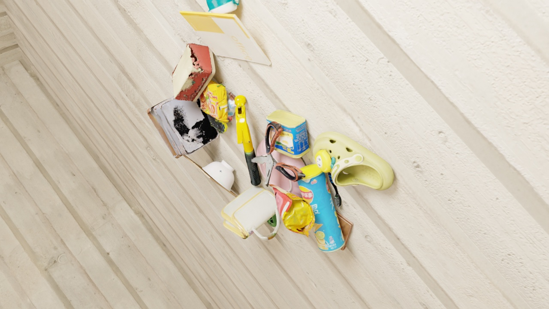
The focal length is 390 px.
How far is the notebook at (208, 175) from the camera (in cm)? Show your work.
Edge pixels: (183, 155), (236, 196)
True size: about 22.6 cm
Size in pixels = sqrt((236 - 183)^2 + (196 - 155)^2) = 67 px
Depth = focal length * true size / size in pixels = 390 * 22.6 / 67 = 131.6 cm
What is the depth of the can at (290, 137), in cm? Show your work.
Edge pixels: (288, 111), (288, 156)
True size: about 10.4 cm
Size in pixels = 156 - 111 = 45 px
Depth = focal length * true size / size in pixels = 390 * 10.4 / 45 = 90.1 cm
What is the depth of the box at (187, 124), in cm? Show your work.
Edge pixels: (166, 99), (197, 150)
True size: about 18.8 cm
Size in pixels = sqrt((197 - 166)^2 + (150 - 99)^2) = 60 px
Depth = focal length * true size / size in pixels = 390 * 18.8 / 60 = 122.2 cm
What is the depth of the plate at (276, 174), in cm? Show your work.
Edge pixels: (257, 148), (305, 165)
True size: about 13.7 cm
Size in pixels = sqrt((305 - 257)^2 + (165 - 148)^2) = 51 px
Depth = focal length * true size / size in pixels = 390 * 13.7 / 51 = 104.8 cm
